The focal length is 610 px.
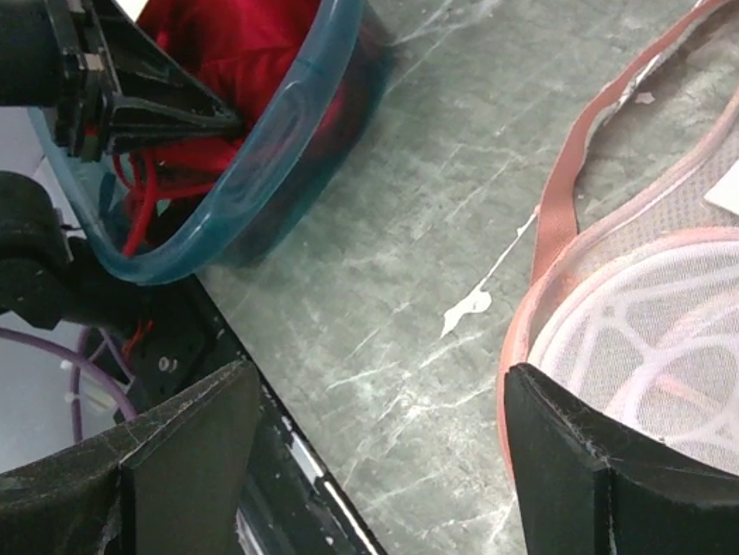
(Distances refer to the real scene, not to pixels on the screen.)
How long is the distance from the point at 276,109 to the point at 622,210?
0.18m

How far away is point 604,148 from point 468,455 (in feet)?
0.54

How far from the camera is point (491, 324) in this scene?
30.4 cm

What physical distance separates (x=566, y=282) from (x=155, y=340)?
32.4cm

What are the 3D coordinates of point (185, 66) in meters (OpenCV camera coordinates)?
(-0.117, -0.134, 0.399)

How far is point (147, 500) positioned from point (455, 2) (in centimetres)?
36.0

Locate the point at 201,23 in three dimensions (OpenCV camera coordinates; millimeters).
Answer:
(-100, -153, 378)

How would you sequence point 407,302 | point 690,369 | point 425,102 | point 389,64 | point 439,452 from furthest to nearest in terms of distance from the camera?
point 389,64, point 425,102, point 407,302, point 439,452, point 690,369

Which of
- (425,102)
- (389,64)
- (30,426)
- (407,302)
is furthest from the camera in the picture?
(30,426)

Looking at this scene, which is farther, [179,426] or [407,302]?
[407,302]

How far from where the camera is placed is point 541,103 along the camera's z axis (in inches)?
12.56

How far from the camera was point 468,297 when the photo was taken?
1.037ft

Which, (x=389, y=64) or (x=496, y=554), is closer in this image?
(x=496, y=554)

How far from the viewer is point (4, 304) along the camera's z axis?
0.40 m

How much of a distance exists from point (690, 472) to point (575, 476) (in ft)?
0.05

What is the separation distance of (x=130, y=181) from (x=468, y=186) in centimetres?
23.0

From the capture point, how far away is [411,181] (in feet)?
1.18

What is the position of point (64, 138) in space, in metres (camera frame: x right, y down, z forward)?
(-0.173, -0.078, 0.358)

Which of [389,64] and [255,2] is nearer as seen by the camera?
[255,2]

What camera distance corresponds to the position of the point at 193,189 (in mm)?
385

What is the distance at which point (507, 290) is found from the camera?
0.994 feet

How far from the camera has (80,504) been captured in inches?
2.78

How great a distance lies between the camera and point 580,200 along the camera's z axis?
0.29 meters
